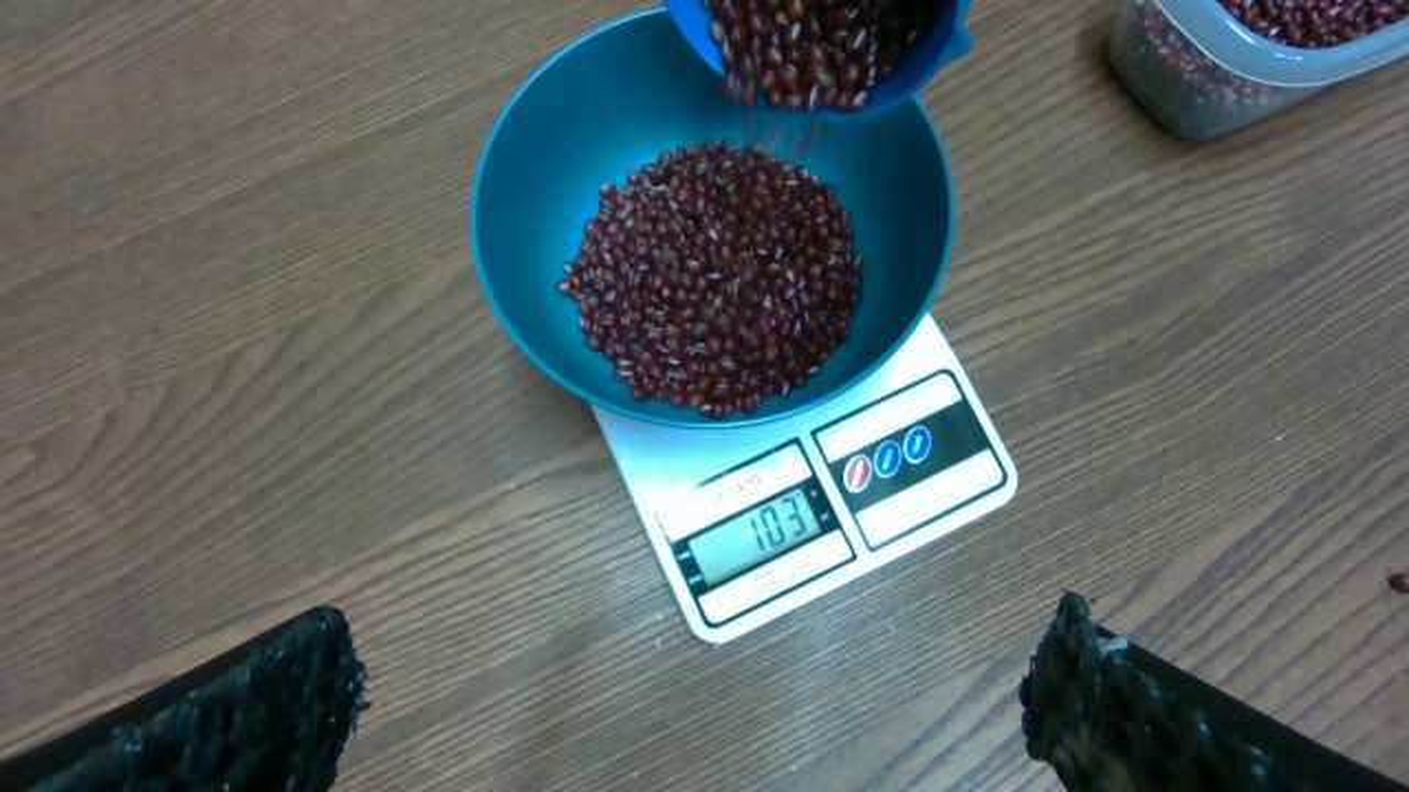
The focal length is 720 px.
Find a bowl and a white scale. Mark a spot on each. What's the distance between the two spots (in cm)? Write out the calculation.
Bowl: pixel (619, 102), depth ≈ 29.4 cm
White scale: pixel (784, 504), depth ≈ 29.8 cm
Offset in the image plane ≈ 18.0 cm
Depth offset = 29.8 − 29.4 = 0.4 cm
Distance = √(offset in the image plane² + depth offset²) = √(18.0² + 0.4²) = 18.0 cm
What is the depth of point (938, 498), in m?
0.300
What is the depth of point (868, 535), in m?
0.296
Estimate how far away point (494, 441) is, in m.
0.328
